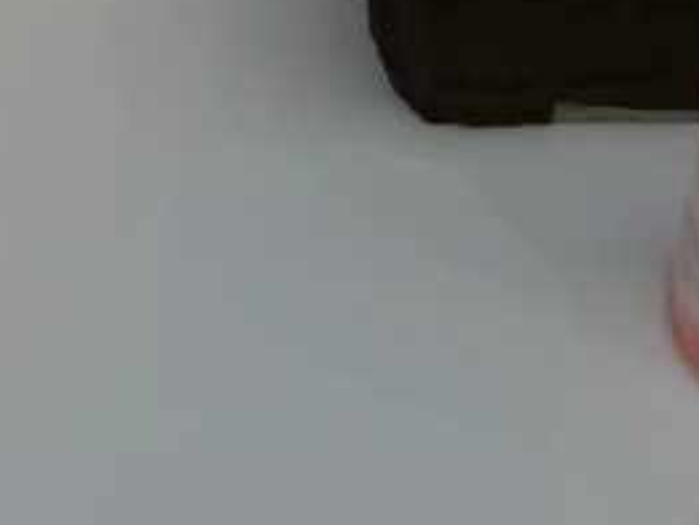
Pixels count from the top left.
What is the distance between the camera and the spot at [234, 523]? 45.4 cm
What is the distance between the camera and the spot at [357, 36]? 58.5 cm
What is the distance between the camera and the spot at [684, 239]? 47.8 cm
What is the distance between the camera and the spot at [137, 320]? 50.3 cm
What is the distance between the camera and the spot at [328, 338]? 49.7 cm
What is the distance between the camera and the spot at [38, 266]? 51.7 cm
